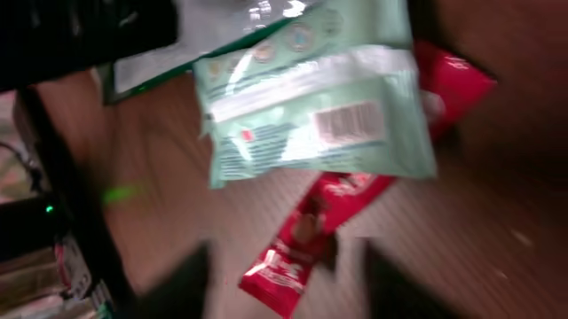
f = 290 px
Tell me whether the red wrapper @ 454,84 is left or right of the end effector.
Options: right | left
Answer:
right
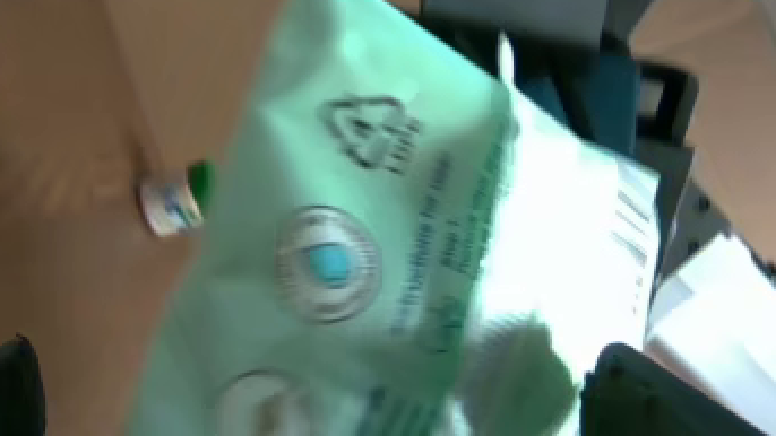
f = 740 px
Tell me whether the mint packet @ 417,281 is left or right of the end effector.
Options: left | right
Answer:
right
